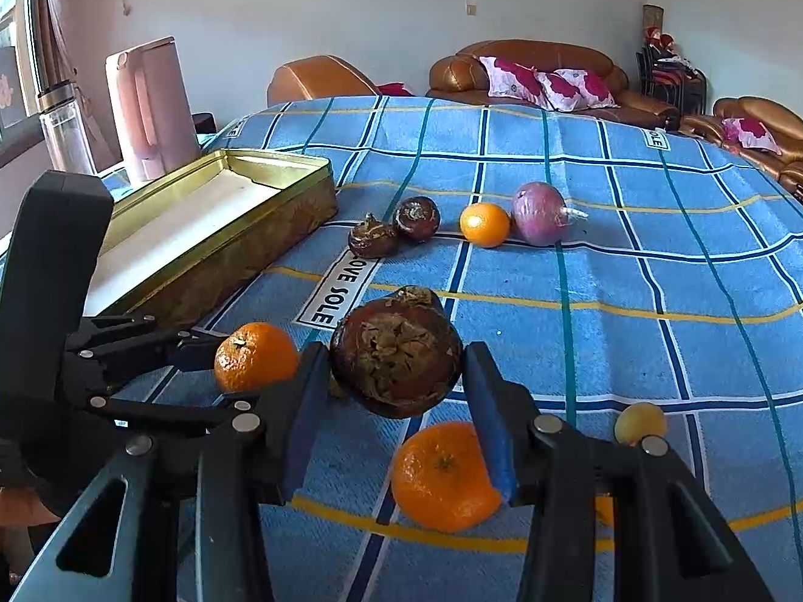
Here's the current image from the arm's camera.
<question>Let's figure out how wide the dark brown chestnut-like fruit near (397, 347) is.
a) 0.7 in b) 0.3 in c) 1.6 in</question>
<answer>c) 1.6 in</answer>
<question>What's the range from the camera to the dark brown chestnut-like fruit near (397, 347)?
a) 8.1 in b) 4.3 in c) 2.3 in d) 15.3 in</question>
<answer>b) 4.3 in</answer>
<question>How far does the dark brown chestnut-like fruit near (397, 347) sit from the round fruit near (441, 482)?
a) 1.1 in b) 2.2 in</question>
<answer>b) 2.2 in</answer>
<question>What's the distance from my viewpoint to the round fruit near (441, 482)?
a) 1.2 in b) 4.6 in c) 2.4 in d) 0.6 in</question>
<answer>b) 4.6 in</answer>
